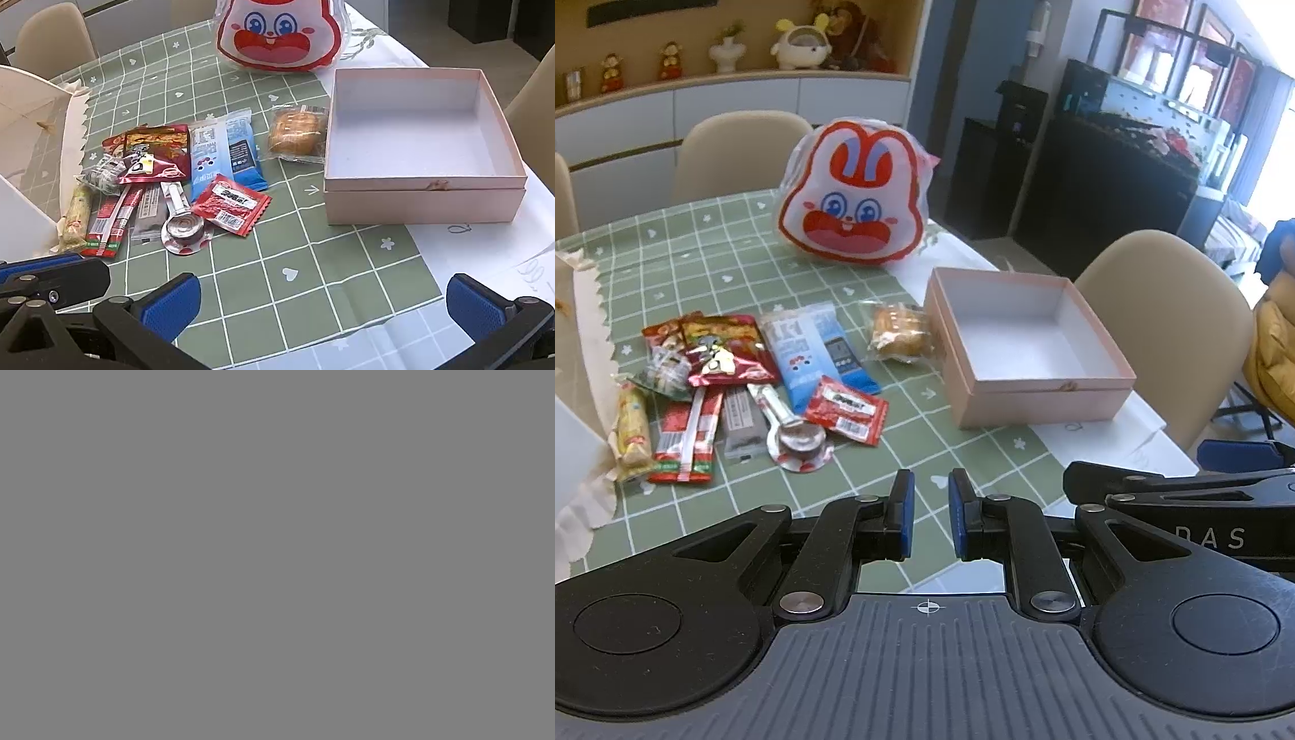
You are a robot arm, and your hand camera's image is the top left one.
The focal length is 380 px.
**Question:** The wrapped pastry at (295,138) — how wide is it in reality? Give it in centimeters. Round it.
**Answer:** About 7 centimeters

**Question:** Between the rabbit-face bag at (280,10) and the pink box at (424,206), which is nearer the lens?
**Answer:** The pink box

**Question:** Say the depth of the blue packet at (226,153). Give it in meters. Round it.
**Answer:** About 0.47 meters

